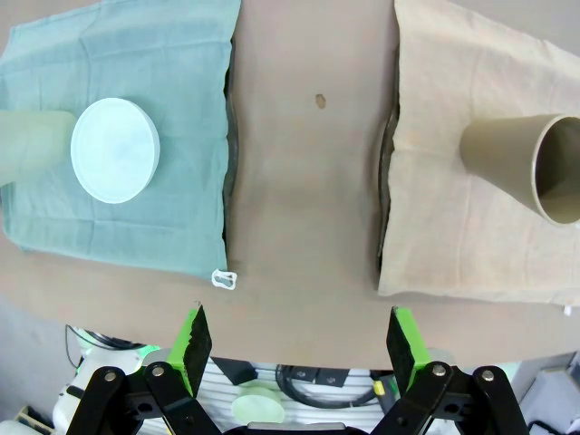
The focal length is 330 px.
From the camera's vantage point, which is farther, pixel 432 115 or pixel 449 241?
pixel 449 241

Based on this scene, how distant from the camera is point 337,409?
659mm

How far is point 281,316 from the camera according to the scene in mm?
425

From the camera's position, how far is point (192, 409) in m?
0.083

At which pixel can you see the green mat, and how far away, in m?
(137, 54), 0.315 m

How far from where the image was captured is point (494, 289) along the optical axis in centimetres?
36.6

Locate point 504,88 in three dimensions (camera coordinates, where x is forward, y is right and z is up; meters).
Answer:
(0.301, 0.245, 0.158)

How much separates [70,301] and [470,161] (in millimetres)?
608

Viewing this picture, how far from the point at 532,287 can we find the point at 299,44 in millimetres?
429

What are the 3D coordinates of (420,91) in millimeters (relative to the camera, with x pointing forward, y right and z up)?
(306, 133, 139)

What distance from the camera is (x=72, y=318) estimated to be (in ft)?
1.520

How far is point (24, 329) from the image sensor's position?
66.67 inches

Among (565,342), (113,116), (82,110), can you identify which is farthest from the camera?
(565,342)

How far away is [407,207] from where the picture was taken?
35.0 cm

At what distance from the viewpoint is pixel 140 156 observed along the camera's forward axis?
30.9 centimetres

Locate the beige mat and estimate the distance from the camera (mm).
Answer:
[453,136], 326 mm

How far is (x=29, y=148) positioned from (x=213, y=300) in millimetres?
304

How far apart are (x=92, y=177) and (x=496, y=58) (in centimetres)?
47.0

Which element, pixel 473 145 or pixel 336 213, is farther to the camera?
pixel 336 213
